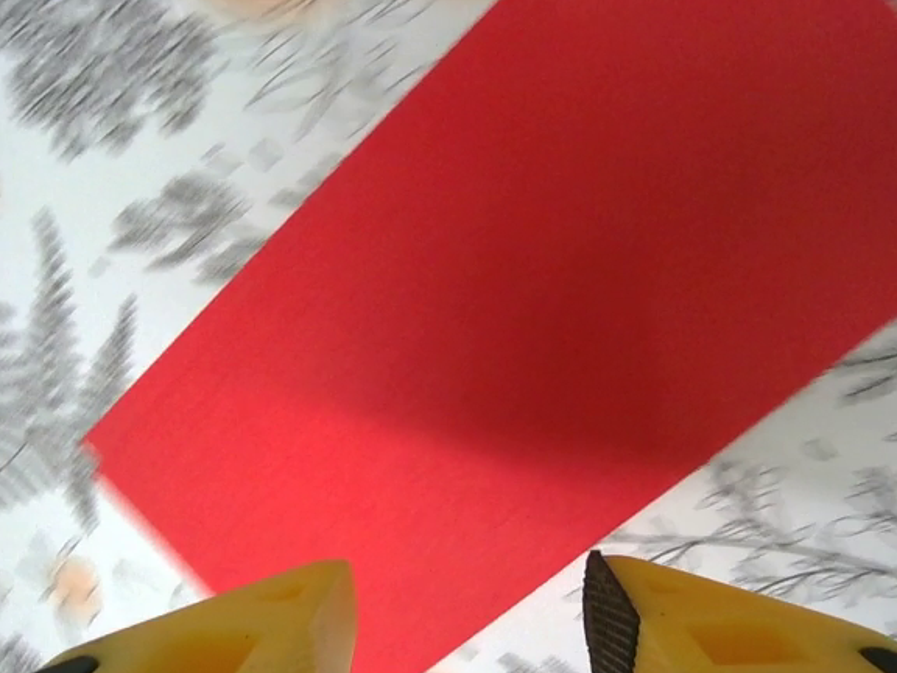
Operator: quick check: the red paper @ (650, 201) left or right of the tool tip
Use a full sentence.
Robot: With the gripper as reference, the red paper @ (650, 201) sits to the right.
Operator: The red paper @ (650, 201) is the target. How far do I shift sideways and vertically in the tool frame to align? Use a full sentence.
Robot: The sideways and vertical offset from the gripper's axis to the red paper @ (650, 201) is 0.035 meters right and 0.048 meters up.
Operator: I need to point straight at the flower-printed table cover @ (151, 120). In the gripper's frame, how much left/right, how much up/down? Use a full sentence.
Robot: The in-plane displacement from the gripper axis to the flower-printed table cover @ (151, 120) amounts to 0.069 meters left and 0.062 meters up.
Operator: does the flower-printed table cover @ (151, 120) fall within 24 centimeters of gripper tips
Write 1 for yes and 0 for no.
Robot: 1
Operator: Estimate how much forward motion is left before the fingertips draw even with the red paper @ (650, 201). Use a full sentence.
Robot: The axial distance from the jaws to the red paper @ (650, 201) is 0.050 meters.
